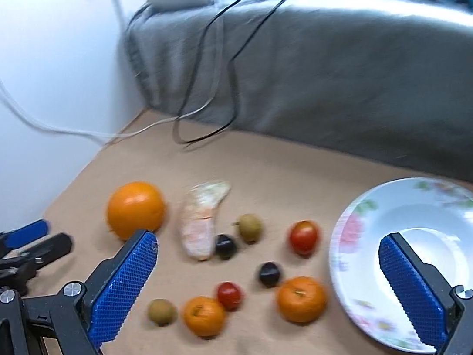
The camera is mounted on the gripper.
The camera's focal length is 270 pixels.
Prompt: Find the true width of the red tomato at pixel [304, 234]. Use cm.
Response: About 2.8 cm, judging by the image.

